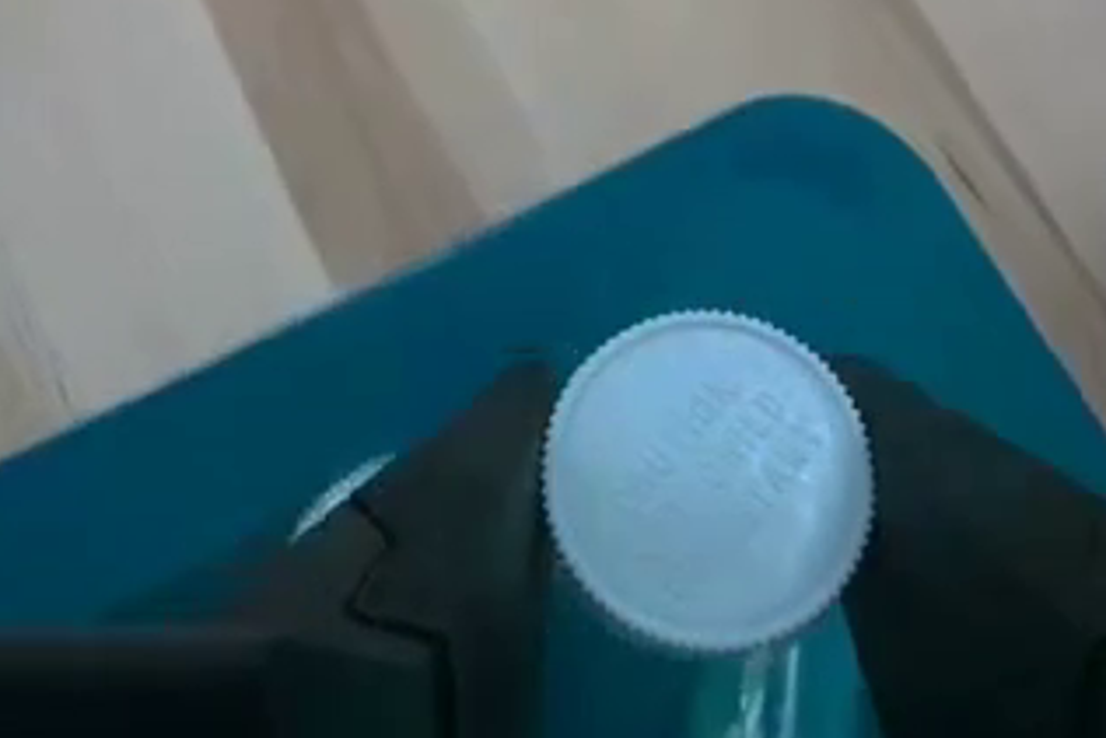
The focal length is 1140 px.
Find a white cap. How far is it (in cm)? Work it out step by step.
Location: (705, 431)
Edges: (707, 313), (707, 652)
Apparent size = 652 - 313 = 339 px
Actual size ~ 2.6 cm
Depth = focal length * actual size / apparent size = 1140 * 2.6 / 339 = 8.7 cm
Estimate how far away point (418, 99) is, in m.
0.21
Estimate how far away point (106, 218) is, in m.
0.19
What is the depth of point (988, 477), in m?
0.08
